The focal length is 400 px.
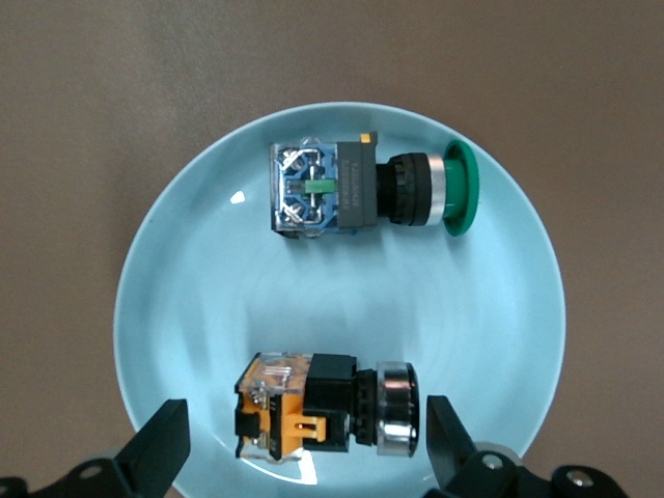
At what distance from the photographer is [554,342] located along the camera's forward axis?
17.4cm

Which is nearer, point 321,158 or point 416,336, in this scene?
point 321,158

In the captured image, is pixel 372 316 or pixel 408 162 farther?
pixel 372 316

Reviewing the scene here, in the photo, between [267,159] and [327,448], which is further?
[267,159]

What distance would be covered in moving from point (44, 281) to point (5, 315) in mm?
21

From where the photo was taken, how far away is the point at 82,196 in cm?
17.0

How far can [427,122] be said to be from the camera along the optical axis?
162 mm

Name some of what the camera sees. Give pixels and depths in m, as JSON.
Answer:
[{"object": "green-capped switch", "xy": [363, 190], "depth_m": 0.150}, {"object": "pale blue round plate", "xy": [187, 249], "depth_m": 0.169}, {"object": "orange switch", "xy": [327, 405], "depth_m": 0.145}]

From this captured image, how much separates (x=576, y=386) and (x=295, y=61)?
0.661 ft

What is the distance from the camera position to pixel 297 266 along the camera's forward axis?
177 millimetres

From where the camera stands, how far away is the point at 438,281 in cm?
18.2

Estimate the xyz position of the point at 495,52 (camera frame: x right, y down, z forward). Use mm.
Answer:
(74, -93, 185)

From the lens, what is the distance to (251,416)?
5.61 inches

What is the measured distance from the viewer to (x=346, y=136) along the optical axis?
168 millimetres

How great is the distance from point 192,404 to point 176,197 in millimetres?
88

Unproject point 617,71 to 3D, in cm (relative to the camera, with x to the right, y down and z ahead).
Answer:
(13.5, -8.7, 19.1)

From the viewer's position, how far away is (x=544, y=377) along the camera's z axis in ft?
0.578

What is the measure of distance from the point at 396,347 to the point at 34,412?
0.159m
